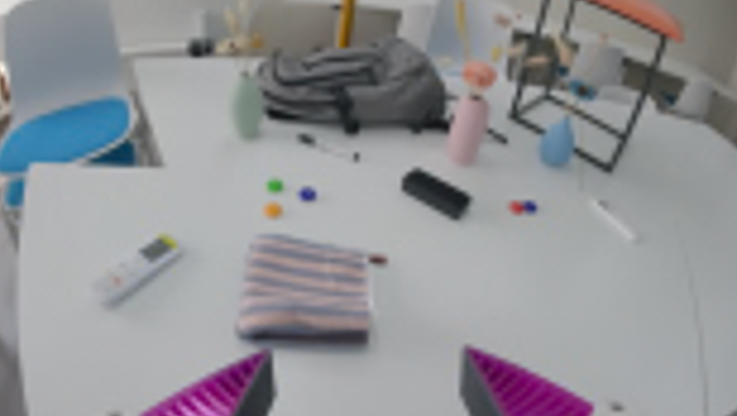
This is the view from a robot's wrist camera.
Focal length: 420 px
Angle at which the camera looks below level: 39 degrees
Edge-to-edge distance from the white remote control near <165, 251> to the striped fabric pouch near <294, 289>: 4 inches
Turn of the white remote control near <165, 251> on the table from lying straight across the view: 59 degrees
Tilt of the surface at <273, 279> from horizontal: 5 degrees
